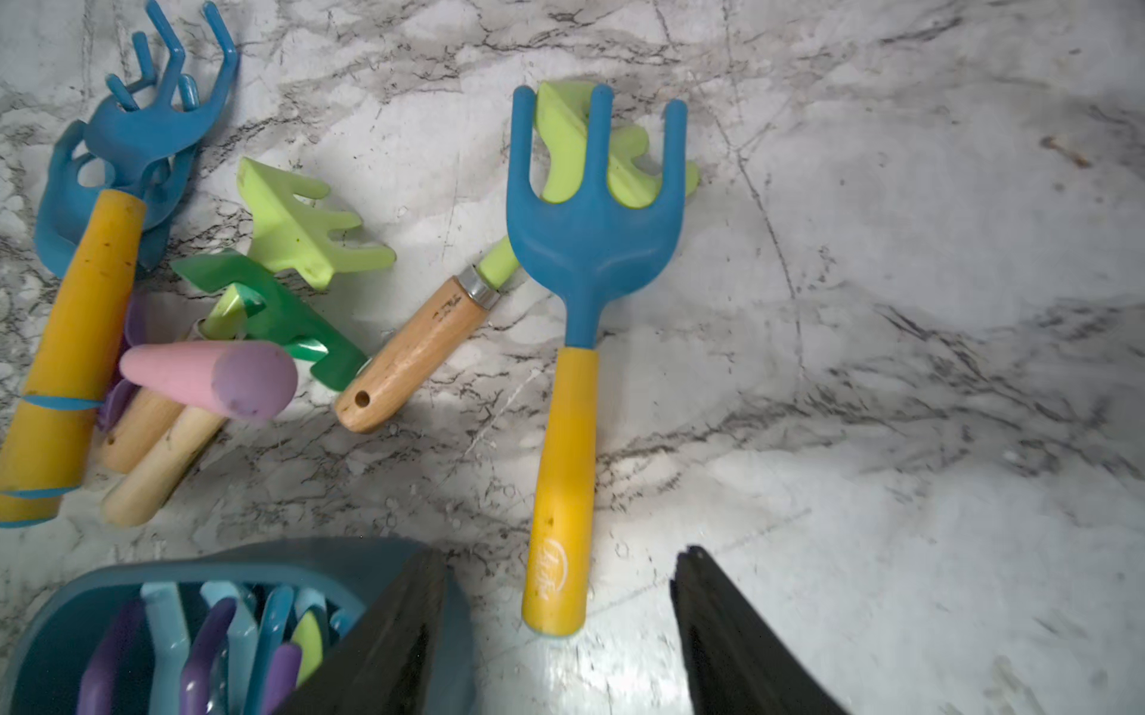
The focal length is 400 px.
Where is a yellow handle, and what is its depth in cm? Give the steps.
Pixel: (561, 465)
Edges: (536, 489), (594, 495)
Size in the image = sqrt((594 - 536)**2 + (495 - 489)**2) = 58 px
Physical size ~ 2.3 cm
Distance = focal length * physical size / size in the image = 400 * 2.3 / 58 = 15.9 cm
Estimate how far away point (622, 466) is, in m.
0.174
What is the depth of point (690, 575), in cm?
8.7
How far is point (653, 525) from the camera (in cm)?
16.9
